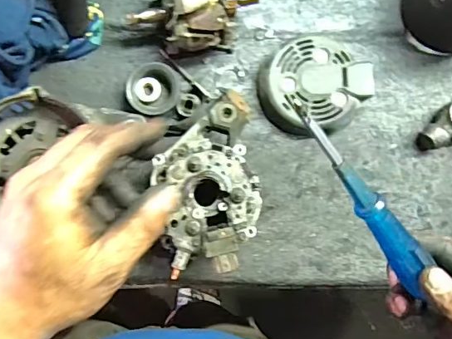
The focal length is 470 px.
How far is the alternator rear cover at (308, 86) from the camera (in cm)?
52.9
